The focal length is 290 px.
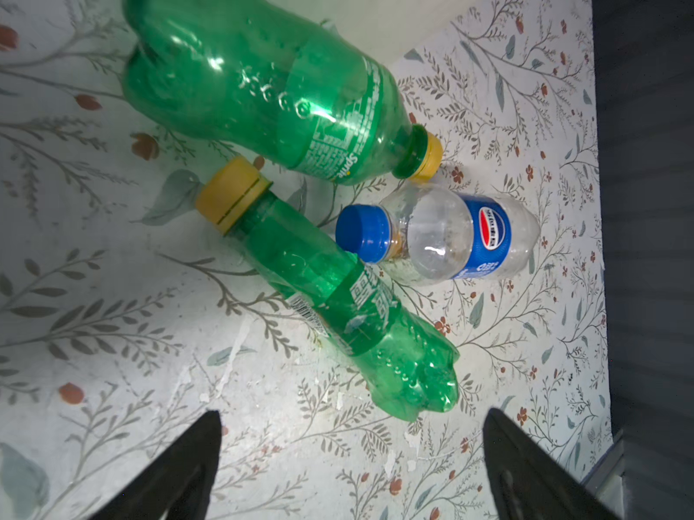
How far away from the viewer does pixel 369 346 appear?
128mm

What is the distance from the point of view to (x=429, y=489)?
0.235 meters

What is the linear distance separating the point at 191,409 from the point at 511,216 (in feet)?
0.720

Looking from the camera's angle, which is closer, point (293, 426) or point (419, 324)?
point (419, 324)

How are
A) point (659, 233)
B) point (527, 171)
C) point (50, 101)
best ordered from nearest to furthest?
point (50, 101) < point (527, 171) < point (659, 233)

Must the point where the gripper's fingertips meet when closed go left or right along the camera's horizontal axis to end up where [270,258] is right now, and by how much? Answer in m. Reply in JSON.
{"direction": "left", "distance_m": 0.033}

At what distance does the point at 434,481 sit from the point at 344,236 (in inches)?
8.37

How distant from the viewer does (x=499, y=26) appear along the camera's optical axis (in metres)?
0.295

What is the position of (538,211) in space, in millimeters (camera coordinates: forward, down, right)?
(336, -52, 223)

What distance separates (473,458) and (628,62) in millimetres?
575

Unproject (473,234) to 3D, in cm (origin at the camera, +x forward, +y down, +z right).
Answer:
(17.3, -1.4, 7.6)

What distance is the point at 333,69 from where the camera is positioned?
124 millimetres

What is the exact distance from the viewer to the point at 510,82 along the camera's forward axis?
30.6 cm

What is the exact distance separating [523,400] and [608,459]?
11.43 inches

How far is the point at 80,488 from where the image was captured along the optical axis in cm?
12.4

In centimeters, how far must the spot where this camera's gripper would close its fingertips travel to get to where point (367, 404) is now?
11.9

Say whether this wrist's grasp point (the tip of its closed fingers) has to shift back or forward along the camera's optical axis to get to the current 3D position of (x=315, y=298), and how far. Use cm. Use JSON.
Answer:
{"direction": "forward", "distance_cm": 2.5}

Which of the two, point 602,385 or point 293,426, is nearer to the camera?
point 293,426

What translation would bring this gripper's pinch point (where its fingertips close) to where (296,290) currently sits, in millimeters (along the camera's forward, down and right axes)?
(28, -39, -21)

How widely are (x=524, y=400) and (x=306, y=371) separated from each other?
26.7 centimetres

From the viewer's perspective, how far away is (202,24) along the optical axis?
9.9 cm

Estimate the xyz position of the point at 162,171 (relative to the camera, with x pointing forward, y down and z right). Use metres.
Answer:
(0.141, -0.039, -0.088)

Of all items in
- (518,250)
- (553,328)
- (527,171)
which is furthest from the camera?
(553,328)

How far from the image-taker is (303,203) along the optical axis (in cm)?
18.0

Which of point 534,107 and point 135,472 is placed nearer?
point 135,472

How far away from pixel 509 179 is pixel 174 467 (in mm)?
339

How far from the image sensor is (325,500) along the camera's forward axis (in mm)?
186
